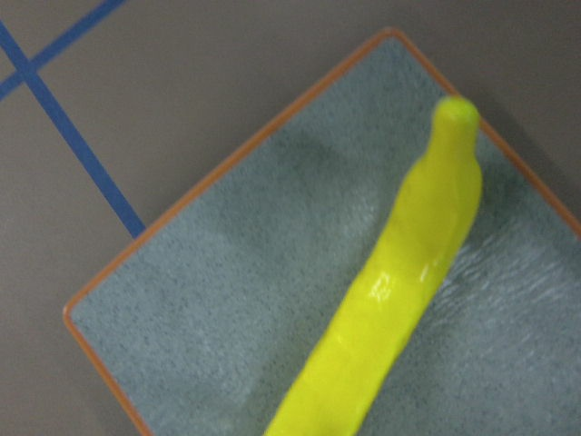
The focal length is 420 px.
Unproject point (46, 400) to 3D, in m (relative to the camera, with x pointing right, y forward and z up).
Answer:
(-0.143, 0.247, -0.106)

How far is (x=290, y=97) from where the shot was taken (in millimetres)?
251

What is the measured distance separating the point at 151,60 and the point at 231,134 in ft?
0.228

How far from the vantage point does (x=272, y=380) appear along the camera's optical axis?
0.712 ft

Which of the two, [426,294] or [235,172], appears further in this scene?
[235,172]

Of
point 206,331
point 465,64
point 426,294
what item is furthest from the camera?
point 465,64

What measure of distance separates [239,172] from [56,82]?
137 mm

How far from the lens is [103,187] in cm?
25.4

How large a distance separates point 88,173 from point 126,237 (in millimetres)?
46

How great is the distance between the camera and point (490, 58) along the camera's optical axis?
0.798ft

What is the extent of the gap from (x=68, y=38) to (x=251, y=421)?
0.252 m

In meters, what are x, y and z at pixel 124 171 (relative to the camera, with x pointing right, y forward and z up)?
(-0.100, 0.254, 0.029)

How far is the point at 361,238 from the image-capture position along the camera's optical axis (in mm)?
219

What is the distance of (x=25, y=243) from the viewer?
0.836ft

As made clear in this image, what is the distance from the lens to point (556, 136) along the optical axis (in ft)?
0.778

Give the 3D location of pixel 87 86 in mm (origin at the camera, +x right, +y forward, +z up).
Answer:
(-126, 260, 82)

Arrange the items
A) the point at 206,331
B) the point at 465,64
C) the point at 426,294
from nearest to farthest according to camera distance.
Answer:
the point at 426,294 → the point at 206,331 → the point at 465,64

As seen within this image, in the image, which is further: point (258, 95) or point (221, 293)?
point (258, 95)

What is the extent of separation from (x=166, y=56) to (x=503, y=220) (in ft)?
0.700

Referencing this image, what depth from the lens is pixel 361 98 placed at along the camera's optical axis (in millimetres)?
228

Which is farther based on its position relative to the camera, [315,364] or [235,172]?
[235,172]

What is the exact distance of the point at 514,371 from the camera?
0.669 feet

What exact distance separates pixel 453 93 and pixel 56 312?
263mm
